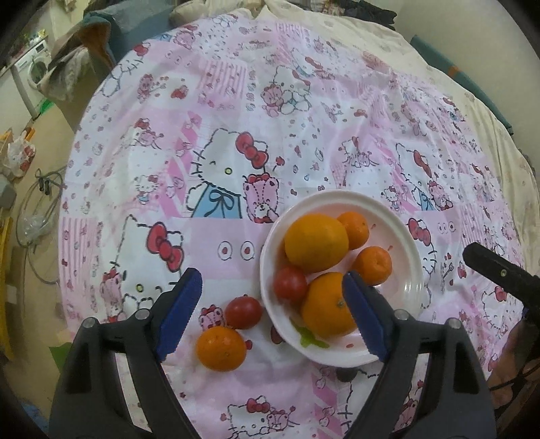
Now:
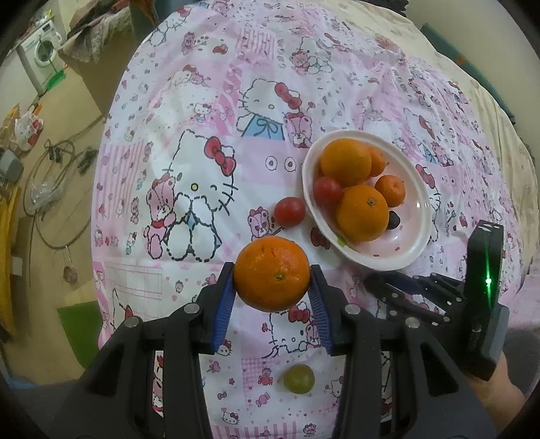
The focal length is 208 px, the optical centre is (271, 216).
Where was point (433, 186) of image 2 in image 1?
[428, 243]
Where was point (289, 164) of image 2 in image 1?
[246, 250]
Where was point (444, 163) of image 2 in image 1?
[443, 206]
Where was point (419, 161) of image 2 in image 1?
[413, 214]
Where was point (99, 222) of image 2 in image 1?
[69, 297]
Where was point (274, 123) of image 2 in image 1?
[230, 195]
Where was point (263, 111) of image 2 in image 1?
[218, 179]
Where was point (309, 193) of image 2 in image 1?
[268, 289]
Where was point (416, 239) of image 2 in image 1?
hidden
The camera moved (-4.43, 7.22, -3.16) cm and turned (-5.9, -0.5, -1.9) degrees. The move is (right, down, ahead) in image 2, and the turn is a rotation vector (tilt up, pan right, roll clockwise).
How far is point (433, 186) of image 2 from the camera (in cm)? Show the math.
Same point in image 1: (428, 243)
Lens distortion: too large to triangulate
Estimated depth ≈ 27.1 cm
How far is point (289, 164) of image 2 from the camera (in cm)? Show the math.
Same point in image 1: (246, 250)
Lens distortion: small
With the camera's turn undone = (246, 250) rotated by (5.9, 0.5, 1.9) degrees = (247, 227)
Parallax in y = 227 - 164 = 63 px
Pixels from centre = 227 - 216 = 11 px
Depth = (focal length * move down - pixels from centre * move ahead) / parallax = (208 * 7.22 - 11 * (-3.16)) / 63 = (1501.76 - (-34.76)) / 63 = 1536.52 / 63 = 24.4 cm
